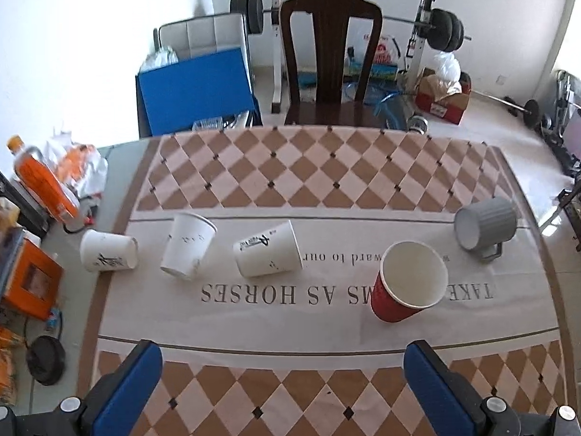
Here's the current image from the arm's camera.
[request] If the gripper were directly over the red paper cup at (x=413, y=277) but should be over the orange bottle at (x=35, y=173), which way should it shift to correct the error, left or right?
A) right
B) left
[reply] B
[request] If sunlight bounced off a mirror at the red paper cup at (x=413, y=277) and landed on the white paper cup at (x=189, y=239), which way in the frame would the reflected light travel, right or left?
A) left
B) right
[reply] A
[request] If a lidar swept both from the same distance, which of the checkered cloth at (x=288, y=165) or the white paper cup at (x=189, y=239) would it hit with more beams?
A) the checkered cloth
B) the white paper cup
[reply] A
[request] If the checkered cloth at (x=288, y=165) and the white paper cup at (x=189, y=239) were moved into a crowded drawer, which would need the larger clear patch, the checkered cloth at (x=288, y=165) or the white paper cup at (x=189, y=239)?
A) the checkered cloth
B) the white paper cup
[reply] A
